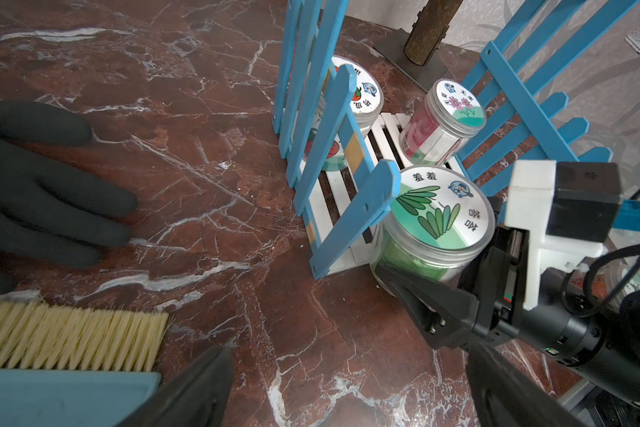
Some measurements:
tool tip to the brush seen at <76, 338>, distance please
Answer:
0.21 m
